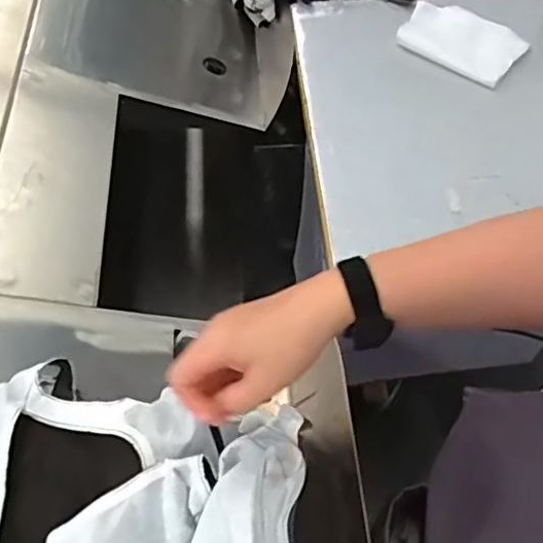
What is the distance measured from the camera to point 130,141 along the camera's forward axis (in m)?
1.272

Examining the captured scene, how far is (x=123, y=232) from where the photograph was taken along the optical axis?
1.295m

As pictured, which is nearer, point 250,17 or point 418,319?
point 418,319

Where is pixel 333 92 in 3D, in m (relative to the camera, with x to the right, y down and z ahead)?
(0.087, -0.251, 0.834)

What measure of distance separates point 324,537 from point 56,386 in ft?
0.925

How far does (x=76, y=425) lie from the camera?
52.1cm

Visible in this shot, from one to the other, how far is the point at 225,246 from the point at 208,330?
957 millimetres

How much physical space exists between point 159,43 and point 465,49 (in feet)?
1.616

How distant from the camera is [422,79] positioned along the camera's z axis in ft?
2.829

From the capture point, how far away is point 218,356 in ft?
1.385

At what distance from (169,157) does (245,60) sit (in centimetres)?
34.2

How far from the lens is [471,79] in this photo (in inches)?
33.23

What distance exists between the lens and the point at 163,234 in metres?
1.336

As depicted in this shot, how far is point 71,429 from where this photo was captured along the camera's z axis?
1.715 ft

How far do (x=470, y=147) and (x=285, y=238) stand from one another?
680 millimetres

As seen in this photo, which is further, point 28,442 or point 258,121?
point 258,121

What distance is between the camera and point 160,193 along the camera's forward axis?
1324 mm

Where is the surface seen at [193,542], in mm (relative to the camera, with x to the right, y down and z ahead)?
(-59, 208, 477)

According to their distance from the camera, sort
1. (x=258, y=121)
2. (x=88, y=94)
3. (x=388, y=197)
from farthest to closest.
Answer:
(x=258, y=121), (x=88, y=94), (x=388, y=197)

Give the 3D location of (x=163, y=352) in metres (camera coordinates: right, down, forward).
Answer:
(-0.119, 0.089, 0.680)

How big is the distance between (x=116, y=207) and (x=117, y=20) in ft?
1.331

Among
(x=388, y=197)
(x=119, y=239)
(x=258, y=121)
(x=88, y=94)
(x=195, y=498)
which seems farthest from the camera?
(x=119, y=239)
